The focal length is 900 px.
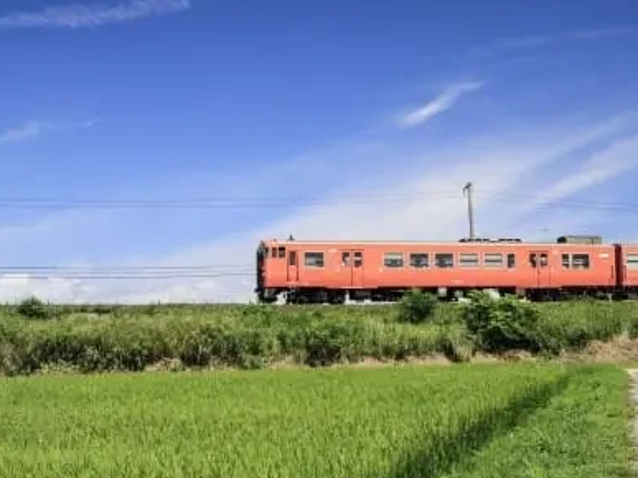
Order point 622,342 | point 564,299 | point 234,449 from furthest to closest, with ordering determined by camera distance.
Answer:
point 564,299
point 622,342
point 234,449

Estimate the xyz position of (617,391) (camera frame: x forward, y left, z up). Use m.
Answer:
(19.86, -6.64, -3.40)

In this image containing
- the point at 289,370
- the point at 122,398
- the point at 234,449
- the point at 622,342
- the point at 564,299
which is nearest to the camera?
the point at 234,449

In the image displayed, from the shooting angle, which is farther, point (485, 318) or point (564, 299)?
point (564, 299)

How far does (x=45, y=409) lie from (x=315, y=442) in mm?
7435

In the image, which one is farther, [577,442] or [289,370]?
[289,370]

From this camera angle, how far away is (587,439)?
1208 cm

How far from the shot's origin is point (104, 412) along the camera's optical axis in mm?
15052

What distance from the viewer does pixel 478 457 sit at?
10594mm

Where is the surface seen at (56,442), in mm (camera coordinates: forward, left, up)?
(11423, 3247, -2529)

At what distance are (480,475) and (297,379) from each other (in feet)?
41.8

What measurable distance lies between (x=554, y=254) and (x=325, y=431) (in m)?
32.7

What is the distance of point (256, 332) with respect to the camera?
3133 centimetres

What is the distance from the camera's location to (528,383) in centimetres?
1866

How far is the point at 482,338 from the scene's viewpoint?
3273 cm

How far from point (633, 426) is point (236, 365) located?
18.3 metres

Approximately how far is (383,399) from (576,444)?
4775 mm

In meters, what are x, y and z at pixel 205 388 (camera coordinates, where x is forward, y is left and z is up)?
(19.93, 2.48, -3.26)

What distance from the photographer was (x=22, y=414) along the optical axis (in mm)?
15096

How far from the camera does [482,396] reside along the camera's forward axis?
15639 mm

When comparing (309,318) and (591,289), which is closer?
(309,318)

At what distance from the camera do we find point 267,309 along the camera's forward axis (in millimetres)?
36694

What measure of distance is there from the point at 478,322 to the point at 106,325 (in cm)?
1321
